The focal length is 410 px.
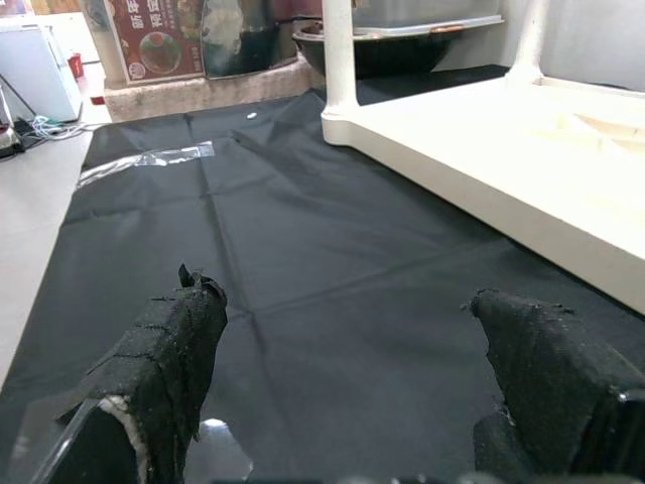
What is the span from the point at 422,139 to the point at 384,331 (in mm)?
269

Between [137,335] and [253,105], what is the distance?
64.9cm

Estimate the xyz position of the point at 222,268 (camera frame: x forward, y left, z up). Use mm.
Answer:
(291, 74, -20)

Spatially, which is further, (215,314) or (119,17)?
(119,17)

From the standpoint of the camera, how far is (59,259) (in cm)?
31.2

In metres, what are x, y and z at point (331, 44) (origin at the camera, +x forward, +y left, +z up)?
(0.454, -0.005, 0.217)

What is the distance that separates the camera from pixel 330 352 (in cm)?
22.1

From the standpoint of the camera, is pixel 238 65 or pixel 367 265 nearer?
pixel 367 265

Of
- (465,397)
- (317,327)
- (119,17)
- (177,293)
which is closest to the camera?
(177,293)

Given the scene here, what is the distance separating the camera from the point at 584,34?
647mm

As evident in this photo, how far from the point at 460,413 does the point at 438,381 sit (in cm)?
1.9

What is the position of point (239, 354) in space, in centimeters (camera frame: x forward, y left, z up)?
(22.3, 4.7, -6.2)

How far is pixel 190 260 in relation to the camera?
0.30 metres

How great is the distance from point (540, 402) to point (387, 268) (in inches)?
8.11

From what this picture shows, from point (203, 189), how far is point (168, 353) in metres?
0.35

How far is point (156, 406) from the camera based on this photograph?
0.223 ft

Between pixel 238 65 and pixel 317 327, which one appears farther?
pixel 238 65

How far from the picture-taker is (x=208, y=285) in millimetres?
99

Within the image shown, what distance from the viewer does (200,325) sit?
0.09 metres

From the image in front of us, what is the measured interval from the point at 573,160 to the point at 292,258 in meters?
0.28

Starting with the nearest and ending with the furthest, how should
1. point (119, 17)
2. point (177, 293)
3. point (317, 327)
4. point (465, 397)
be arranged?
point (177, 293) < point (465, 397) < point (317, 327) < point (119, 17)

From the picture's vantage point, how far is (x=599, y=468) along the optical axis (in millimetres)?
63

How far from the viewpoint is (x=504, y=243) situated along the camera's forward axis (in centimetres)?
30.1
